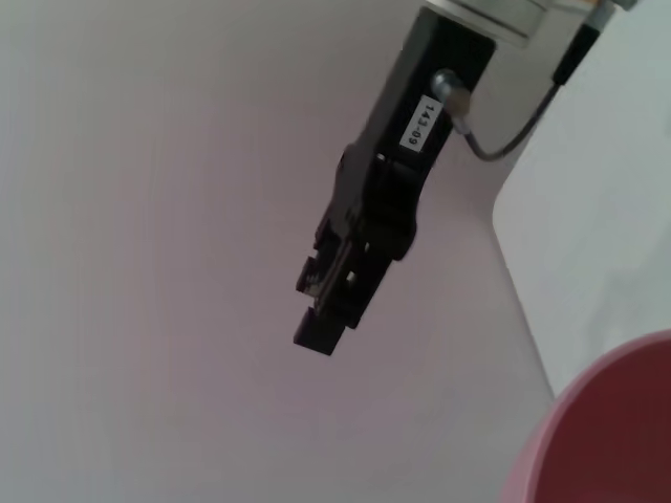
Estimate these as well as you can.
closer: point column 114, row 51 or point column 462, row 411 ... point column 462, row 411
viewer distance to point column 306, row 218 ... 60.0cm
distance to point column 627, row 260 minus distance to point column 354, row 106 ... -29.9cm
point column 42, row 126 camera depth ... 60.0cm
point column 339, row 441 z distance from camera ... 44.7cm
